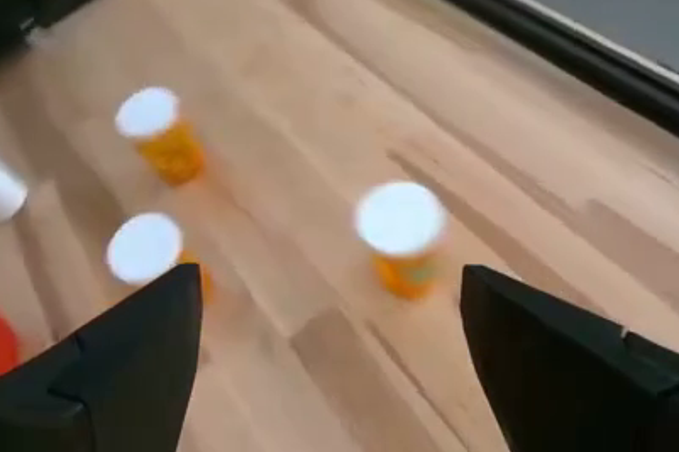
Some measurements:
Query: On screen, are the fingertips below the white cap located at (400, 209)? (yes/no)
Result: yes
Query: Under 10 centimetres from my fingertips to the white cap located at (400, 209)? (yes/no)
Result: no
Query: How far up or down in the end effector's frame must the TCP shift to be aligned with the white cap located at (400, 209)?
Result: 5.7 centimetres down
